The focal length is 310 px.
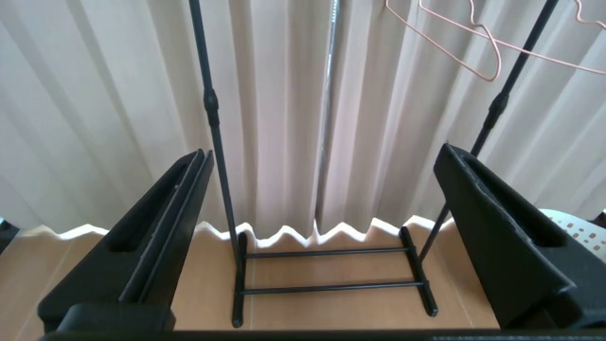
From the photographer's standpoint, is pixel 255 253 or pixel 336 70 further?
pixel 255 253

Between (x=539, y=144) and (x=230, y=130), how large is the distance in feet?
3.753

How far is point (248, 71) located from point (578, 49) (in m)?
0.979

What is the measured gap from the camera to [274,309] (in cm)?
119.6

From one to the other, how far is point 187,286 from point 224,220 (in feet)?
1.008

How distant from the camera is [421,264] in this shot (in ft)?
4.447

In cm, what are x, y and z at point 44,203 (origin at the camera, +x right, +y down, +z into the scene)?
(-107.6, 14.0, 128.3)

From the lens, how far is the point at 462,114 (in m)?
1.115

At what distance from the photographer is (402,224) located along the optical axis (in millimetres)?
1466

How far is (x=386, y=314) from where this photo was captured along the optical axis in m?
1.194

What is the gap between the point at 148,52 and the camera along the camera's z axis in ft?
2.793

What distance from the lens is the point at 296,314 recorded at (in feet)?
3.890

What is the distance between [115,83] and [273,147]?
1.692ft

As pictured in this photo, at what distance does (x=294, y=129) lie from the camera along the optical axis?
42.30 inches

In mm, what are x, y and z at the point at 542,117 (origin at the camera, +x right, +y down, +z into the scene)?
(842, -181, 1073)

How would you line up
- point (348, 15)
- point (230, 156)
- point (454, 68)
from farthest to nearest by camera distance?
point (230, 156) > point (454, 68) > point (348, 15)

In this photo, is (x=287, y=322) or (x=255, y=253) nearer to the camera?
(x=287, y=322)

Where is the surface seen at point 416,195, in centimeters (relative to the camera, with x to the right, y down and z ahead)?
(48.8, 10.9, 131.3)

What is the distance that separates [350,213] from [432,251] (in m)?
0.412

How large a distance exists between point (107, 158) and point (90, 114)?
0.640ft

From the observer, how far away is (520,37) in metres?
0.898

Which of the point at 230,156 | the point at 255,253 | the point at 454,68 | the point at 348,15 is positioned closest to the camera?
the point at 348,15

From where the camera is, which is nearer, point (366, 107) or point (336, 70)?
point (336, 70)
